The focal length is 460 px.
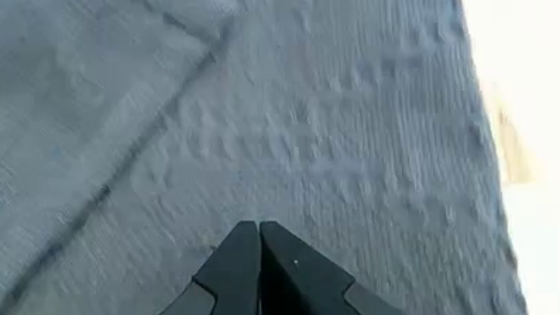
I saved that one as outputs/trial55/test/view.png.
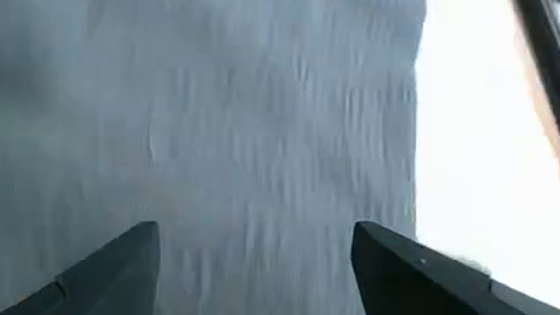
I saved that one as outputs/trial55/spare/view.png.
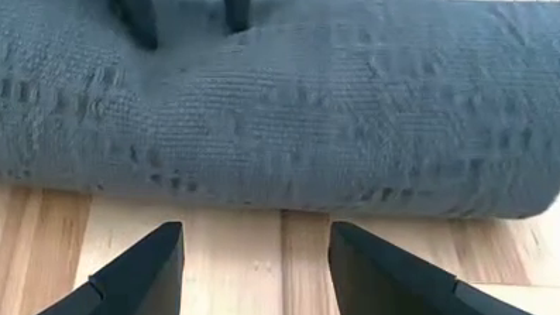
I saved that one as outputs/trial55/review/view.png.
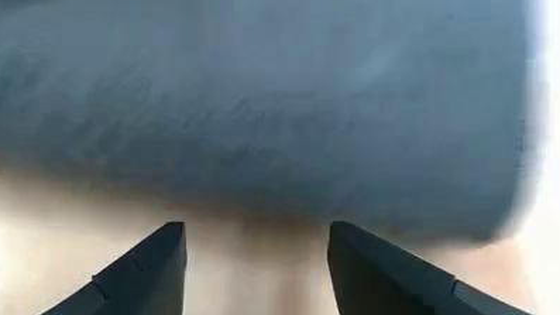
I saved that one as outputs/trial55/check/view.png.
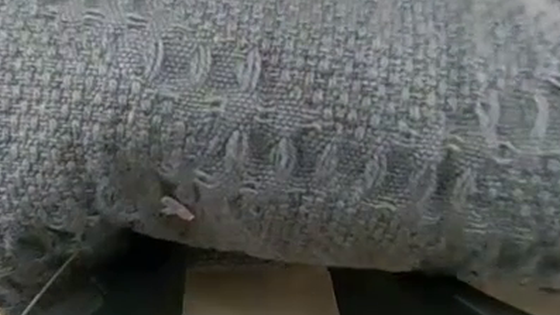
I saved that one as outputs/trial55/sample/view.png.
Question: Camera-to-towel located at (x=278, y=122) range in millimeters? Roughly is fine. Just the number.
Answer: 70

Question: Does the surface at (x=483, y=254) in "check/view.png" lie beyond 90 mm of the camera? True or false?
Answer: True

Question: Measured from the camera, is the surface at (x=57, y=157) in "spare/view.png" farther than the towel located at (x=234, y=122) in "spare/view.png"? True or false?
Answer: False

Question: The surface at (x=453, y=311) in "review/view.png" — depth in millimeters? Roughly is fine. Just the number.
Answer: 68

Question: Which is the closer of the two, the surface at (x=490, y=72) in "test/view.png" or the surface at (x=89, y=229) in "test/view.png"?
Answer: surface at (x=89, y=229) in "test/view.png"

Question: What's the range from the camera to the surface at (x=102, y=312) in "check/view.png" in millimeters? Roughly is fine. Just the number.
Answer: 59

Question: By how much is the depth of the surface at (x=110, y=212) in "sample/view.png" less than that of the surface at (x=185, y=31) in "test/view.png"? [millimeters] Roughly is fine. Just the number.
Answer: 69

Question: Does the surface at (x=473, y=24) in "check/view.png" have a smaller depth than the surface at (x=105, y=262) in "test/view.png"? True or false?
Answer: False

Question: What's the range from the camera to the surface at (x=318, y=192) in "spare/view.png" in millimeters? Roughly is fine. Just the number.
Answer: 215

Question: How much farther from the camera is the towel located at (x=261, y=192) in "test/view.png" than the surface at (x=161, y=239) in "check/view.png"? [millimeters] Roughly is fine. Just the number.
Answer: 36

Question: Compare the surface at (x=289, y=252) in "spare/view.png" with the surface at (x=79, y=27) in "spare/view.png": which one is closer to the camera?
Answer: surface at (x=79, y=27) in "spare/view.png"

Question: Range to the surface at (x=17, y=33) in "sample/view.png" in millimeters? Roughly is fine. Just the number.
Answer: 67

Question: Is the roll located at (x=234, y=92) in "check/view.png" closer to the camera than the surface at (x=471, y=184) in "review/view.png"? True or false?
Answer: True

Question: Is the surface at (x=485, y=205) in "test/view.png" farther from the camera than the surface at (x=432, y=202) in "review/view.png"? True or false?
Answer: False

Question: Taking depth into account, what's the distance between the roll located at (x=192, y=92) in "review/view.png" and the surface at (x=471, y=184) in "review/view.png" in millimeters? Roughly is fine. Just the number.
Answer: 89

